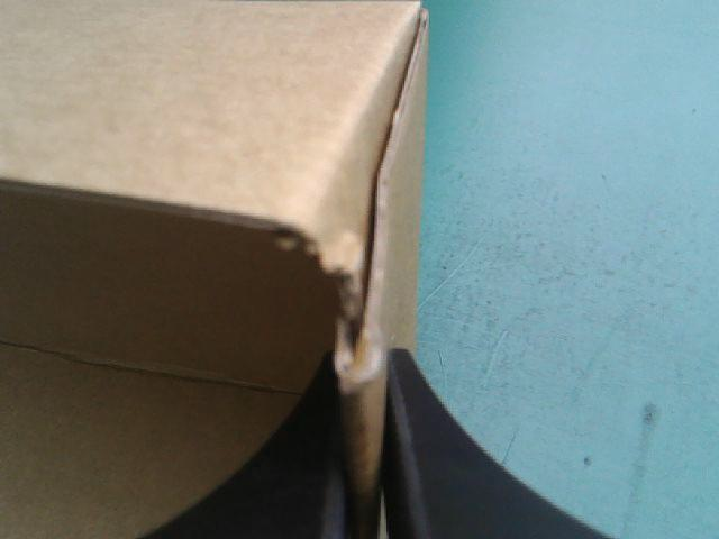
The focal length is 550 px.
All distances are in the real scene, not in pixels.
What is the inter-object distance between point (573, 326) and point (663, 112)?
177mm

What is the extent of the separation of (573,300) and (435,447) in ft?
0.776

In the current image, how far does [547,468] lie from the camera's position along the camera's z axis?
0.247 metres

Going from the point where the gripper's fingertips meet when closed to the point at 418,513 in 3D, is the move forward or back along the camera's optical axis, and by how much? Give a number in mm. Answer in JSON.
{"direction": "back", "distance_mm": 58}

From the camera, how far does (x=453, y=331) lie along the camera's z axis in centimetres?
28.9

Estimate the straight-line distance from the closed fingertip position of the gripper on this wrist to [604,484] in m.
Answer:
0.174

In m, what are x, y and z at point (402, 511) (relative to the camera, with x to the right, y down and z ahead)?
(0.006, 0.034, 0.071)

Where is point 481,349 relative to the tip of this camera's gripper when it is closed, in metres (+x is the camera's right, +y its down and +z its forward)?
(0.061, 0.022, 0.159)

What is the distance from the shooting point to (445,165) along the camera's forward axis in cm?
35.7

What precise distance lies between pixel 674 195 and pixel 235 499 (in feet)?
1.095

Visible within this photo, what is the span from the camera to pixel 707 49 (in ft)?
1.309

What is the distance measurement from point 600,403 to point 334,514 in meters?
0.233

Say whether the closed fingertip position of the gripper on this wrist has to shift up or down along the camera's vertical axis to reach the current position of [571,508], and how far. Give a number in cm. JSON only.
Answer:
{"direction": "down", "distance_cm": 8.0}

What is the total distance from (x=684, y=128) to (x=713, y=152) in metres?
0.024

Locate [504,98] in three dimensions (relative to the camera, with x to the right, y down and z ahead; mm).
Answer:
(102, -101, 389)

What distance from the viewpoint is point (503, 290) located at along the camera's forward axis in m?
0.301

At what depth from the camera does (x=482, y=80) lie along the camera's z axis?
15.82 inches

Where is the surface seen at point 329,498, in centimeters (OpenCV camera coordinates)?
(-0.3, 3.1, 6.8)

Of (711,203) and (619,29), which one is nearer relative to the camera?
(711,203)

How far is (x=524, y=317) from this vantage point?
0.291 m

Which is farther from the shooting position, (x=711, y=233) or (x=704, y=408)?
(x=711, y=233)

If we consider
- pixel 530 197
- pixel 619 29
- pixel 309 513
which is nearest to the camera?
pixel 309 513

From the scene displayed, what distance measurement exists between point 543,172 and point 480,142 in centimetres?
4.6

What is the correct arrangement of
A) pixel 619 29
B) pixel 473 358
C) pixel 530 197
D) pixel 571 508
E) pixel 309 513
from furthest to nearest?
pixel 619 29 > pixel 530 197 > pixel 473 358 > pixel 571 508 > pixel 309 513

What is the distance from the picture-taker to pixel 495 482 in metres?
0.072

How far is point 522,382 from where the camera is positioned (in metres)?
0.270

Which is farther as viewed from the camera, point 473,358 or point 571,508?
point 473,358
